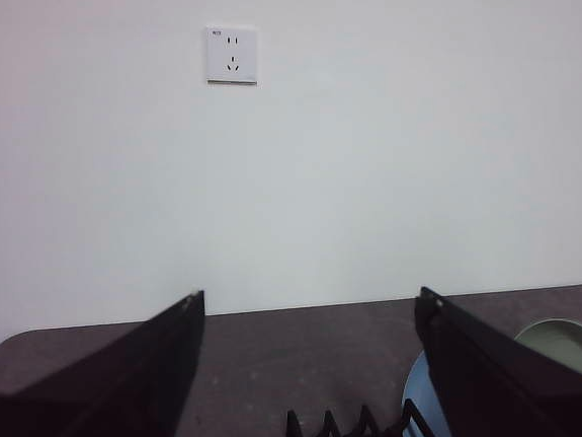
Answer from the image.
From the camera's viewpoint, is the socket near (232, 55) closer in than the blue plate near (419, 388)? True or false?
False
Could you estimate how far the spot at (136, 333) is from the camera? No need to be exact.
10 cm
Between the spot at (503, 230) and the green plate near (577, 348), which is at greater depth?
The spot at (503, 230)
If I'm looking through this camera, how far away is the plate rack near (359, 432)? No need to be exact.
63 cm
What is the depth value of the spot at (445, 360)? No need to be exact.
11 cm
